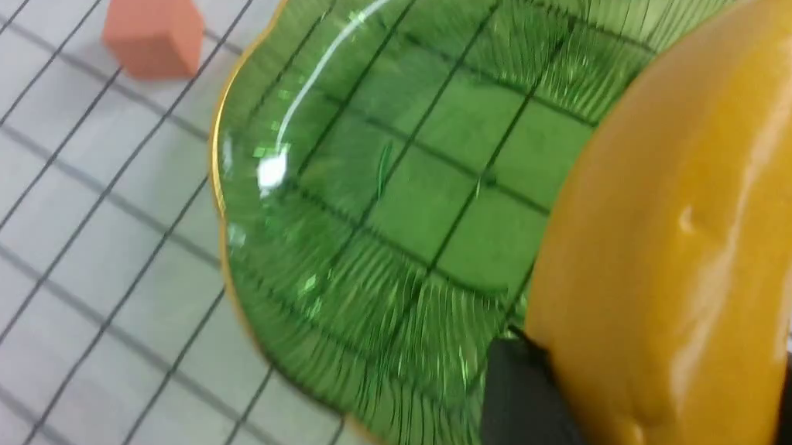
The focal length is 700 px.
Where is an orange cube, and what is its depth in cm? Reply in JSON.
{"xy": [155, 26], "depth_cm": 33.6}
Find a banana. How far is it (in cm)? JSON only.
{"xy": [692, 239], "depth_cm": 9.3}
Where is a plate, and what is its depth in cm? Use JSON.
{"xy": [398, 184], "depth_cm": 32.8}
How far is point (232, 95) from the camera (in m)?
0.315
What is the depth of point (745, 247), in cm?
9.1
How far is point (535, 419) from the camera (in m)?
0.091
